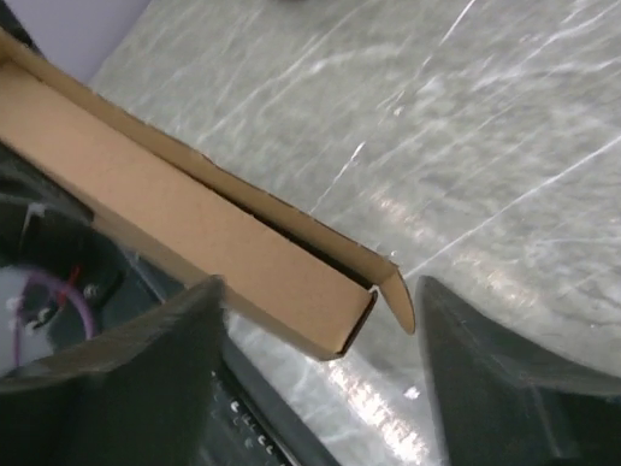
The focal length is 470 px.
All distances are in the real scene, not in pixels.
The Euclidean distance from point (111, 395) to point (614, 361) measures 12 inches.
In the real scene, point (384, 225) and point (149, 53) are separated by 19 inches, point to point.
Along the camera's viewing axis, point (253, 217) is 8 inches out.
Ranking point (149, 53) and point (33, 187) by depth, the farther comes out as point (149, 53).
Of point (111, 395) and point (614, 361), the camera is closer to point (111, 395).
